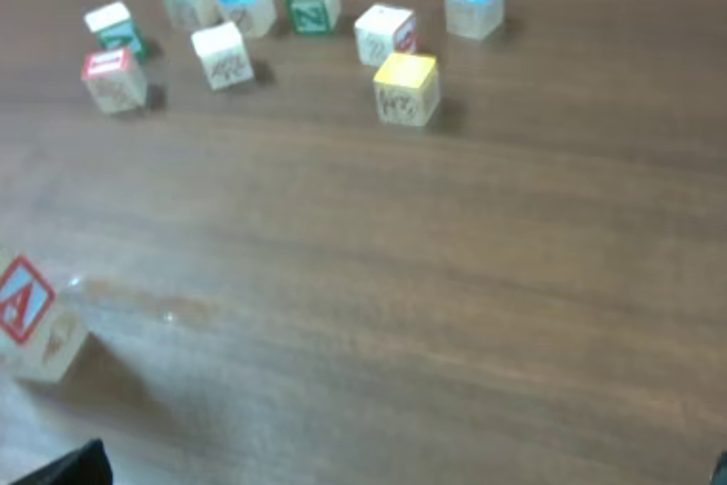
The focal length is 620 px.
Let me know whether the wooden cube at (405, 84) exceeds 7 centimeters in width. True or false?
false
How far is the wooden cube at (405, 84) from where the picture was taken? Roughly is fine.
0.36 meters
